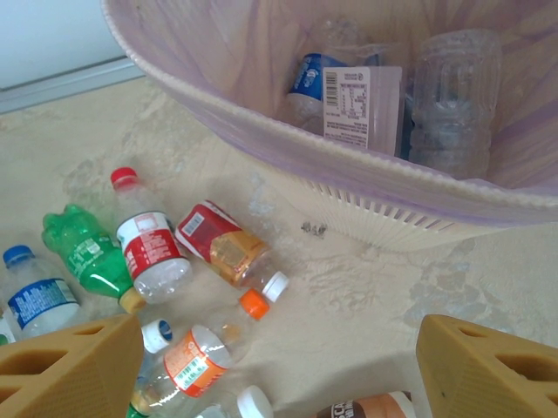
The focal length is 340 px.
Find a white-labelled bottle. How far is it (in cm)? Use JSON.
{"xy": [218, 343], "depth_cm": 34.3}
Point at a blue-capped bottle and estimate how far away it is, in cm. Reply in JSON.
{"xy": [39, 302], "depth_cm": 39.0}
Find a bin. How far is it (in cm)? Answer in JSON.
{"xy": [221, 56], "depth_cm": 22.0}
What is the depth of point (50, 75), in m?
0.609
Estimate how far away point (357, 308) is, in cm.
37.1
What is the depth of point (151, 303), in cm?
37.2
